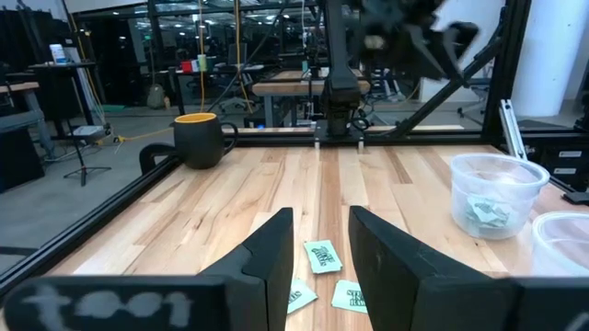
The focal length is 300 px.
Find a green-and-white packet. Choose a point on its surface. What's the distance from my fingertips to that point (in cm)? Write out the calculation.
Where the fingertips would meet: at (324, 220), depth: about 11.0 cm
Green-and-white packet: at (326, 263), depth: about 34.9 cm
Forward = object depth - fingertip depth = 34.9 - 11.0 = 23.9 cm
Right of the fingertips: about 2.4 cm
Down from the fingertips: about 9.2 cm
Total distance = sqrt(forward^2 + right^2 + down^2) = sqrt(23.9^2 + 2.4^2 + 9.2^2) = 25.7 cm
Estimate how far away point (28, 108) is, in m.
2.879
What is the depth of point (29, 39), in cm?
322.0
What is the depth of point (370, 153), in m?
0.695
